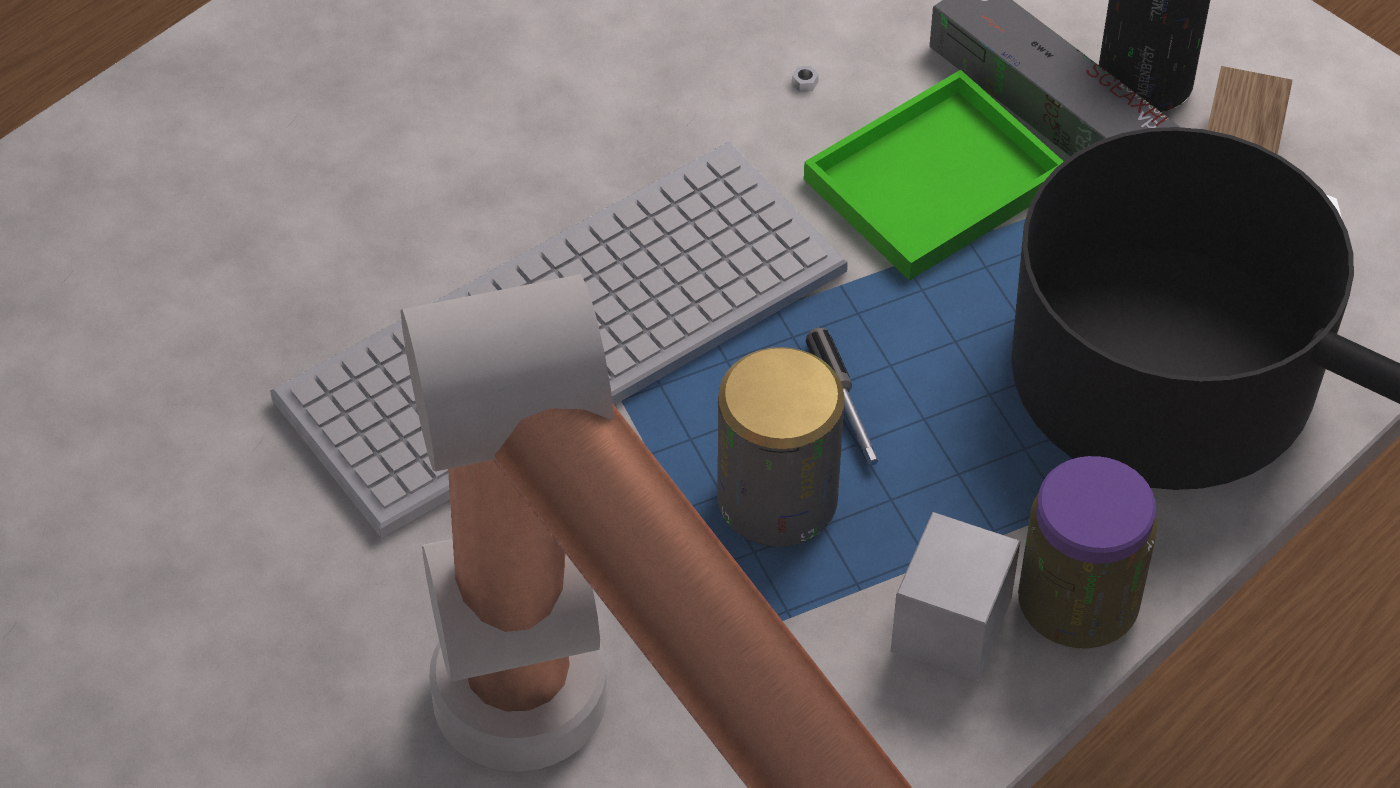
The scene depth at the spot at (1000, 73) is 2.0 m.
The distance from the camera to the pot @ (1183, 301) is 1.9 m.
The Euclidean distance from the keyboard @ (647, 299) to the pot @ (1183, 301) measures 0.3 m.
From the viewpoint of this photo, the screwdriver @ (832, 356) is 1.8 m away.
The camera is separated from the keyboard @ (647, 299) by 1.9 m.
